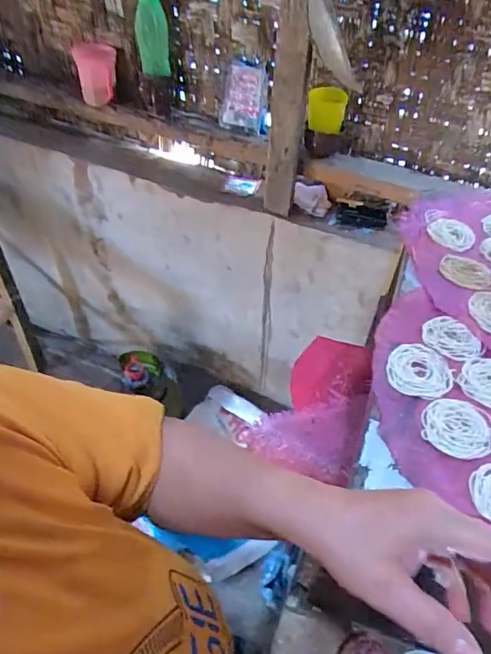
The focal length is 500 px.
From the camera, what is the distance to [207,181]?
1.206 meters

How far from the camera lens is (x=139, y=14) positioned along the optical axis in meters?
1.059

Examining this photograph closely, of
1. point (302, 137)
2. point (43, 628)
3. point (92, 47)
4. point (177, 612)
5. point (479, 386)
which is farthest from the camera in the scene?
point (92, 47)

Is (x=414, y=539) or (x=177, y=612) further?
(x=177, y=612)

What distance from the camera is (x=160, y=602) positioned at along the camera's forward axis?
0.295 meters

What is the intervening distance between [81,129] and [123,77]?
0.623ft

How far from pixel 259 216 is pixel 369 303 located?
1.070 feet

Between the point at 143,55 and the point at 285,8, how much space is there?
1.219 feet

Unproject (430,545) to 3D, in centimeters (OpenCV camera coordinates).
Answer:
(9.9, 11.7, 26.4)

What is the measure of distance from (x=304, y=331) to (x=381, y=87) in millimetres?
601

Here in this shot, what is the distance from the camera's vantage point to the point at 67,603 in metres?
0.245

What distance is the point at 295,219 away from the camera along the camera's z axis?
42.99 inches

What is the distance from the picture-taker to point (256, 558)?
133.1 cm

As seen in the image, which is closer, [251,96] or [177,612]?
[177,612]

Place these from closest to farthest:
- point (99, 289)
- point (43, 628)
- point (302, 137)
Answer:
point (43, 628)
point (302, 137)
point (99, 289)

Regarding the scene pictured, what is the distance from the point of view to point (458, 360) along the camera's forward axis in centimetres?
55.1

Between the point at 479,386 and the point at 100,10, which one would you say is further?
the point at 100,10

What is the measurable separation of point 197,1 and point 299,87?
30.7cm

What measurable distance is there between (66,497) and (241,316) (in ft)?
3.639

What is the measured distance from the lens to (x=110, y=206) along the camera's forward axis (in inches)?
51.37

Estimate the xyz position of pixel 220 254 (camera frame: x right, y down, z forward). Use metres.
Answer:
(-0.062, -0.181, 1.251)

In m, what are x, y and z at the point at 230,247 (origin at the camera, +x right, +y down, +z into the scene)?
(-0.037, -0.193, 1.219)

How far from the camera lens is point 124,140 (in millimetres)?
1285
